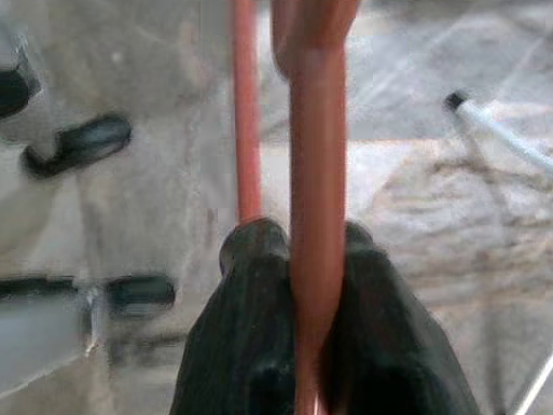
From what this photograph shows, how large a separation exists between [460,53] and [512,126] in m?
0.175

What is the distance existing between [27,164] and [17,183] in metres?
0.046

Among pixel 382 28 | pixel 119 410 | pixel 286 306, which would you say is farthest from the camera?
pixel 382 28

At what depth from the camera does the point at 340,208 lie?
6.9 centimetres

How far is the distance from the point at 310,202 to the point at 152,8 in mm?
869

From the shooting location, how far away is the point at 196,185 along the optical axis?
0.775m

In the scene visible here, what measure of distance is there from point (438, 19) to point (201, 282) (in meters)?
0.685

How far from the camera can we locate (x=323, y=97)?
0.218ft

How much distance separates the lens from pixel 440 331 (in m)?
0.063

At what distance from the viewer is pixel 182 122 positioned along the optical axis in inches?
31.09

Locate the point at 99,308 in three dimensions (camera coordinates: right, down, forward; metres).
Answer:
(-0.190, 0.109, 0.464)

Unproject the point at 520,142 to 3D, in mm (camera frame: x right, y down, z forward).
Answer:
(416, -110, 756)

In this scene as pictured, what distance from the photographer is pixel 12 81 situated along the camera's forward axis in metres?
0.429

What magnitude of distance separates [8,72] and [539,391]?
3.090ft

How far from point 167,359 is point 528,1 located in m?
0.990

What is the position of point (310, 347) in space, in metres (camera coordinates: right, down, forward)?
(0.005, 0.022, 0.067)

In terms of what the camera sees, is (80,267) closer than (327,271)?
No

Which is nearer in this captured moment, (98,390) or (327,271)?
(327,271)

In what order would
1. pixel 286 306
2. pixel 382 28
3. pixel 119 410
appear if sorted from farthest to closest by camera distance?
1. pixel 382 28
2. pixel 119 410
3. pixel 286 306

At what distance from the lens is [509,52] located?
88.4cm

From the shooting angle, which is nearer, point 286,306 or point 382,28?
point 286,306

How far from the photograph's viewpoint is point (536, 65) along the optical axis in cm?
88.6

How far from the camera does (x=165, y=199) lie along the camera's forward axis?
0.767 metres
